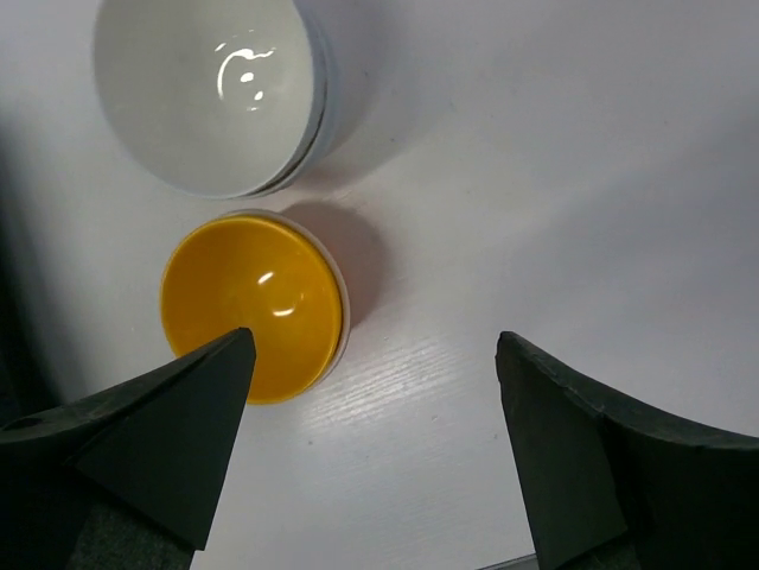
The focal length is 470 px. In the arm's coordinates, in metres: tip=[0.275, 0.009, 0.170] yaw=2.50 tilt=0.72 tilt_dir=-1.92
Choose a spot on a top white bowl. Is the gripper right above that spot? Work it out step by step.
Top white bowl: pixel (211, 83)
Where the gripper would land: (444, 265)
Error right in the picture ≈ -0.148 m
Error up in the picture ≈ 0.116 m
Picture right, in the arm's axes = (cos(yaw), sin(yaw)) = (cos(2.50), sin(2.50)) = (-0.801, 0.598)
Picture up, in the arm's axes = (-sin(yaw), cos(yaw)) = (-0.598, -0.801)
Move = error right * picture right + error up * picture up = -0.148 * (-0.801, 0.598) + 0.116 * (-0.598, -0.801) = (0.049, -0.181) m
Target = tip + move = (0.275, 0.009) + (0.049, -0.181) = (0.324, -0.172) m
Length of the move = sqrt(0.049^2 + (-0.181)^2) = 0.188 m
Lined up (within 0.02 m)? 0.188 >= 0.02, so no
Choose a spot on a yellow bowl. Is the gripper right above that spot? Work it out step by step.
Yellow bowl: pixel (252, 270)
Where the gripper would land: (444, 265)
Error right in the picture ≈ -0.118 m
Error up in the picture ≈ -0.002 m
Picture right, in the arm's axes = (cos(yaw), sin(yaw)) = (cos(2.50), sin(2.50)) = (-0.801, 0.598)
Picture up, in the arm's axes = (-sin(yaw), cos(yaw)) = (-0.598, -0.801)
Move = error right * picture right + error up * picture up = -0.118 * (-0.801, 0.598) + (-0.002) * (-0.598, -0.801) = (0.096, -0.069) m
Target = tip + move = (0.275, 0.009) + (0.096, -0.069) = (0.371, -0.060) m
Length of the move = sqrt(0.096^2 + (-0.069)^2) = 0.118 m
Lined up (within 0.02 m)? 0.118 >= 0.02, so no
